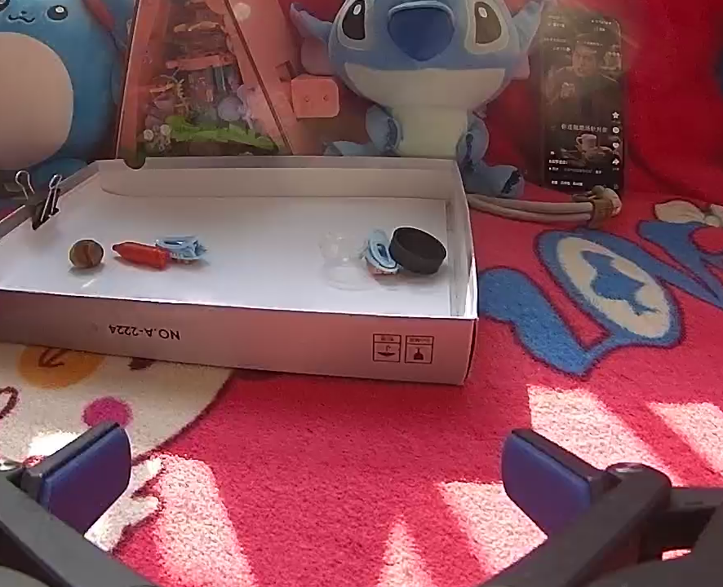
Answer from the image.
(1) How do the red cartoon blanket at pixel column 656, row 417 and the black binder clip at pixel column 46, row 205 compare, which is closer to the camera?
Solution: The red cartoon blanket.
(2) Estimate how far from the lens the shallow tray at pixel column 199, row 327 is.
Solution: ~27.0 centimeters.
(3) In terms of depth, which comes first from the camera: point column 565, row 471 or the pale blue clip at pixel column 183, row 248?
Solution: Point column 565, row 471.
(4) which is nearer, the brown nut-like ball at pixel column 85, row 253 or point column 156, row 537
Solution: Point column 156, row 537.
(5) From the camera, how far is point column 645, row 486?
Solution: ~8.2 centimeters.
(6) How far away does point column 595, row 116 sit from the point where this was shot?
Solution: ~48.7 centimeters.
